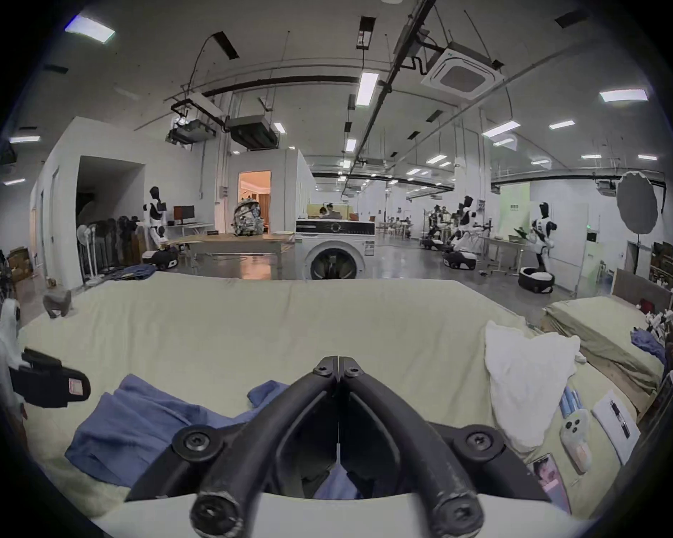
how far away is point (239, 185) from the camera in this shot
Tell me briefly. Approximately 5938 mm.
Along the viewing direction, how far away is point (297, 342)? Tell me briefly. I'd say 474 mm.
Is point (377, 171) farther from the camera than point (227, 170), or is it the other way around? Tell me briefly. Looks like point (377, 171).
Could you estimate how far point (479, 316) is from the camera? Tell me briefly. That's 591 mm.
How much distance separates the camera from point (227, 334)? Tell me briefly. Around 478 mm.
